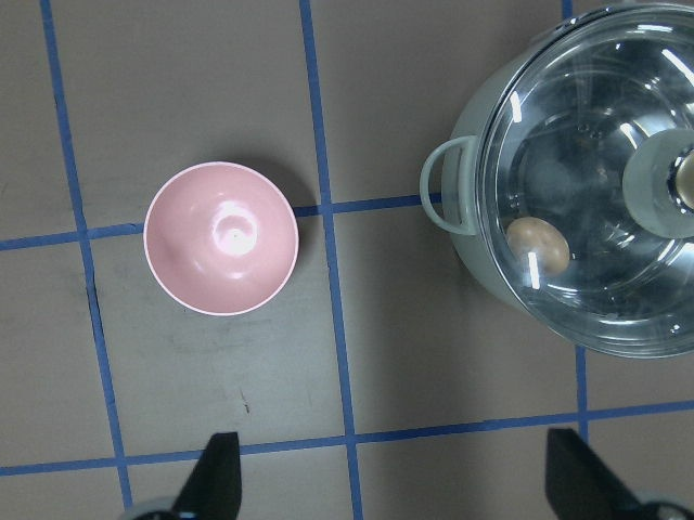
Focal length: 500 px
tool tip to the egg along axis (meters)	0.264
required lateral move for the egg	right
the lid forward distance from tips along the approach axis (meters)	0.296
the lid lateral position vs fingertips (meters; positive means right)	0.199
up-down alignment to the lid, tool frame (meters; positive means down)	-0.091
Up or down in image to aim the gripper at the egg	up
